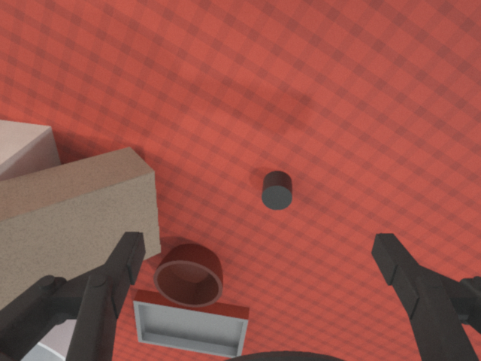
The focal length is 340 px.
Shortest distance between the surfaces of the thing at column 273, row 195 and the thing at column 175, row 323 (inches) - 4.8 inches
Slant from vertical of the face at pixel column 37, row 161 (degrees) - 0 degrees
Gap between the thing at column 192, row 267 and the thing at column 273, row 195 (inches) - 2.6 inches
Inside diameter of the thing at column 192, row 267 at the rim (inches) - 1.8 inches
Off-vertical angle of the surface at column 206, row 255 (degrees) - 14 degrees
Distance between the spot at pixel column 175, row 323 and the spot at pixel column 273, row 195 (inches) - 7.1 inches
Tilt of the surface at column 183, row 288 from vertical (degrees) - 14 degrees
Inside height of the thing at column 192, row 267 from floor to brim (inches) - 0.7 inches
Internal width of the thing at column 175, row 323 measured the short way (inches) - 2.2 inches
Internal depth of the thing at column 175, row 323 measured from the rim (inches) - 0.3 inches
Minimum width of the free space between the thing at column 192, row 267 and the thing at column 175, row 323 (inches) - 0.8 inches
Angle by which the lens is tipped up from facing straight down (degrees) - 35 degrees
